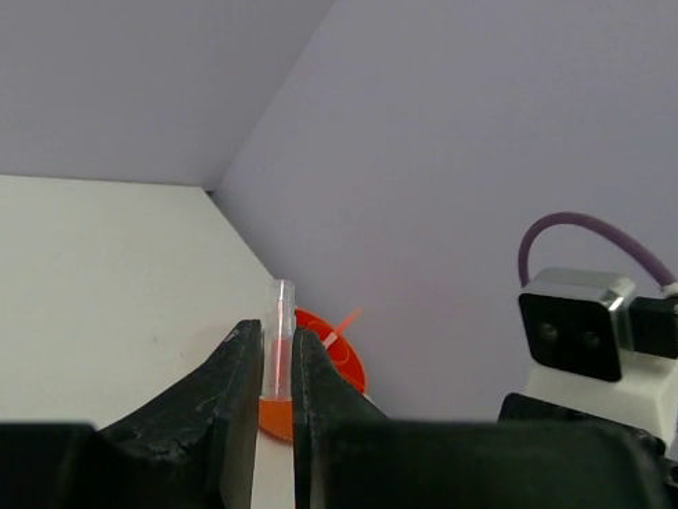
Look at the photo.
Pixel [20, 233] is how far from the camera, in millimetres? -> Its depth is about 619 mm.
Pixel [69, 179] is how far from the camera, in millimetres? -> Its depth is about 755 mm.
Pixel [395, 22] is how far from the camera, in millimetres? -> Its depth is about 807 mm.
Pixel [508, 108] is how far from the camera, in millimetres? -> Its depth is about 734 mm.
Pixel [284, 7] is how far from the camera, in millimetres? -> Its depth is about 793 mm.
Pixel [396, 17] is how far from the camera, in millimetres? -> Its depth is about 805 mm.
